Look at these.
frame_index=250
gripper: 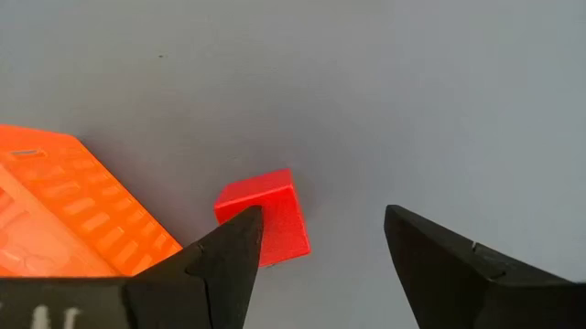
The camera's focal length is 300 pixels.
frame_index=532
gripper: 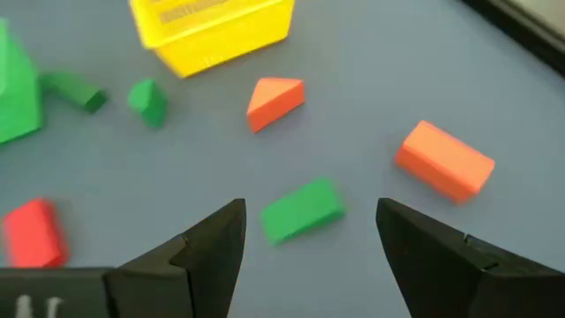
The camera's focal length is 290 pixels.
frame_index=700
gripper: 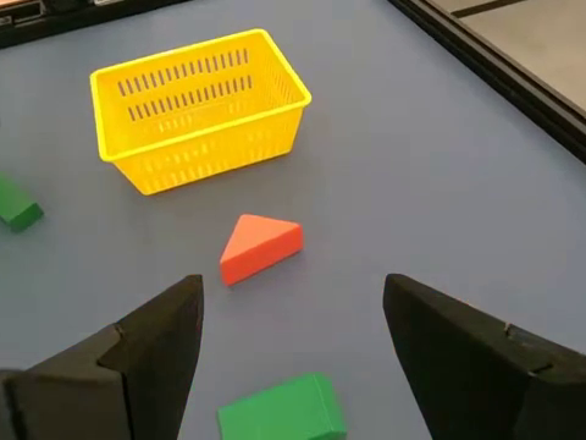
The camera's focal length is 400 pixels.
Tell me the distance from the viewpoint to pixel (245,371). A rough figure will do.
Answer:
Roughly 23 cm.
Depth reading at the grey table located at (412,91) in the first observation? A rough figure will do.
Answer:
Roughly 12 cm.
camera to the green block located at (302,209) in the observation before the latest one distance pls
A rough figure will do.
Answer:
Roughly 22 cm.
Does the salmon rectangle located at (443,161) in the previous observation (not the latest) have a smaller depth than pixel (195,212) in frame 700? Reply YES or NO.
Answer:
YES.
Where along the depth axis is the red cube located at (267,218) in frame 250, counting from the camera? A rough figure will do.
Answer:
Roughly 11 cm.
